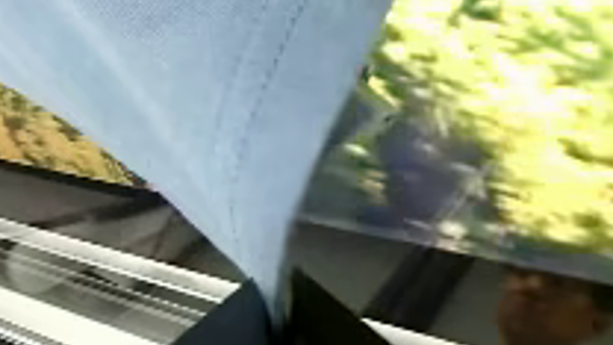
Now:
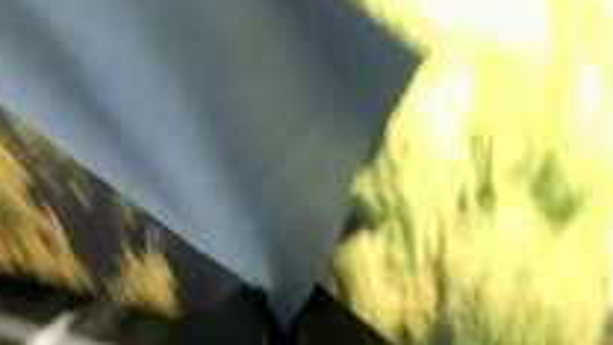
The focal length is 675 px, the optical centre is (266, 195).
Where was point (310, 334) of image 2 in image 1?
on the gripper
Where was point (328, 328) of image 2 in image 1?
on the gripper
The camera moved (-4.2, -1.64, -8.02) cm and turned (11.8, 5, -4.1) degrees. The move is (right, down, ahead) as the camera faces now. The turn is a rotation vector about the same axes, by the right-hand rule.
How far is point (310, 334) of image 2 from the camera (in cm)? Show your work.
Same point in image 1: it moves with the camera, so can't triangulate
Depth ≈ 12.7 cm
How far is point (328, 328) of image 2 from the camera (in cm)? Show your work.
Same point in image 1: it moves with the camera, so can't triangulate
Depth ≈ 12.7 cm
